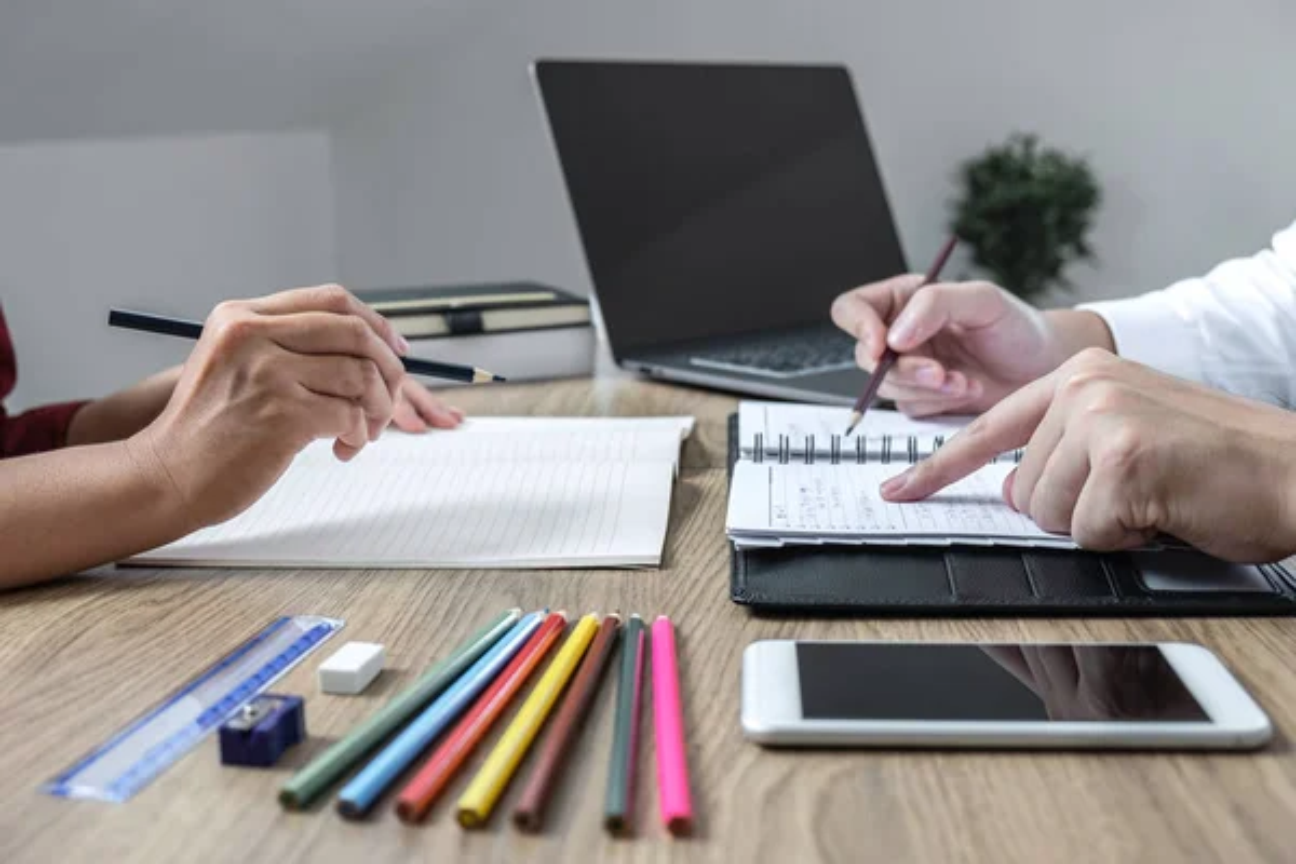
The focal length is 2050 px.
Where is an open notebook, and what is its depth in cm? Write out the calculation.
Pixel: (463, 500)
Opposite edges: (130, 560), (675, 474)
Span in pixels = sqrt((675 - 130)^2 + (560 - 474)^2) = 552 px
Physical span ≈ 22.3 cm
Distance = focal length * physical span / span in pixels = 2050 * 22.3 / 552 = 82.8 cm
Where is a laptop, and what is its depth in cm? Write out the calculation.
Pixel: (722, 217)
Opposite edges: (601, 61), (856, 394)
Span in pixels = sqrt((856 - 601)^2 + (394 - 61)^2) = 419 px
Physical span ≈ 24.7 cm
Distance = focal length * physical span / span in pixels = 2050 * 24.7 / 419 = 120.8 cm
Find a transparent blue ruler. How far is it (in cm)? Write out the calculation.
Pixel: (191, 711)
Opposite edges: (57, 795), (335, 618)
Span in pixels = sqrt((335 - 57)^2 + (795 - 618)^2) = 330 px
Physical span ≈ 10.1 cm
Distance = focal length * physical span / span in pixels = 2050 * 10.1 / 330 = 62.7 cm
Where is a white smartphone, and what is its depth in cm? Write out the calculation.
Pixel: (994, 698)
Opposite edges: (744, 690), (1262, 711)
Span in pixels = sqrt((1262 - 744)^2 + (711 - 690)^2) = 518 px
Physical span ≈ 15.6 cm
Distance = focal length * physical span / span in pixels = 2050 * 15.6 / 518 = 61.7 cm
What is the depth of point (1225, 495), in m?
0.705
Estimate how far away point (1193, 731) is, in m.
0.598
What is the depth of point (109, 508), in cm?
74.8
